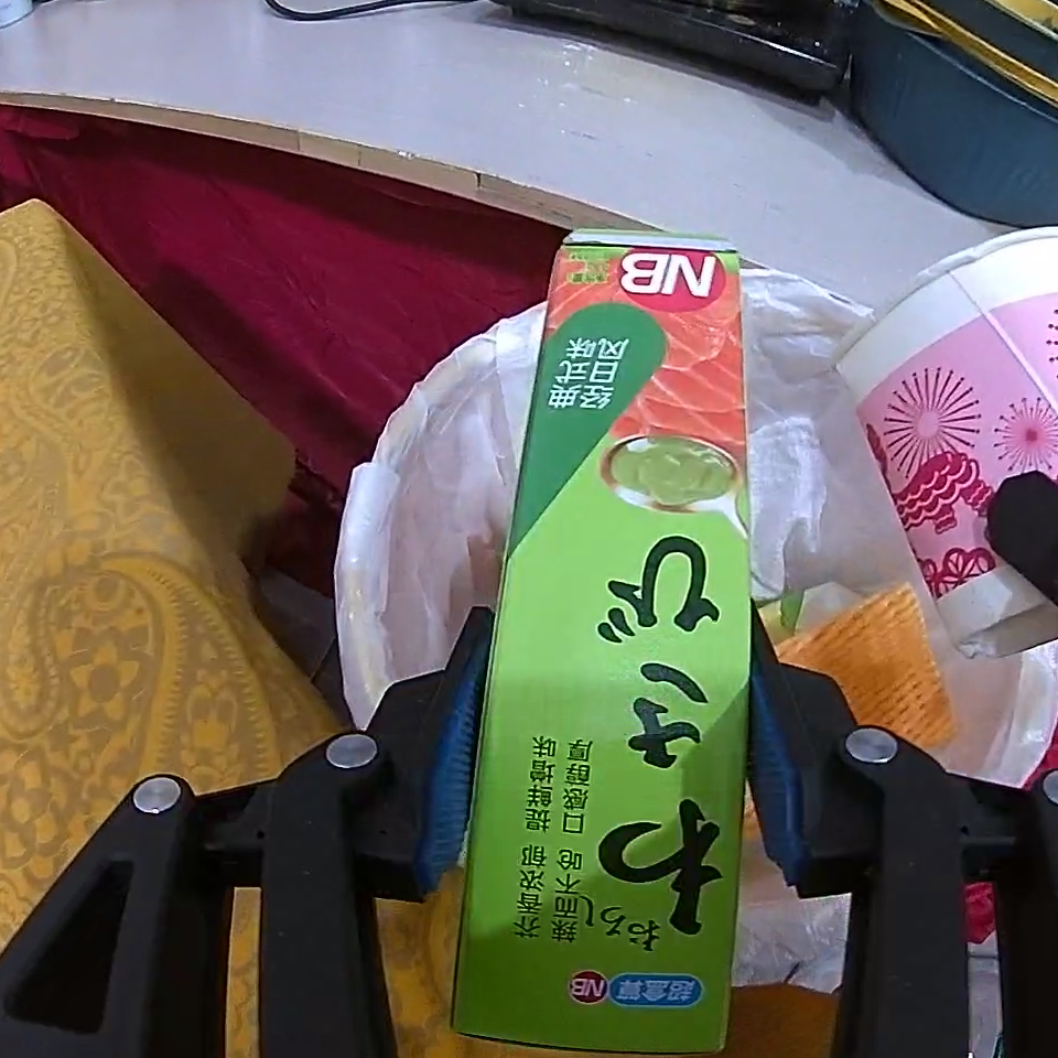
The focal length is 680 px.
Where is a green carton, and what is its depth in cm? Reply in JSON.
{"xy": [602, 884], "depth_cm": 8.1}
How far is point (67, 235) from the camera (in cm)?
30.1
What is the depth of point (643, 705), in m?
0.09
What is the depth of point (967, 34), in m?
0.28
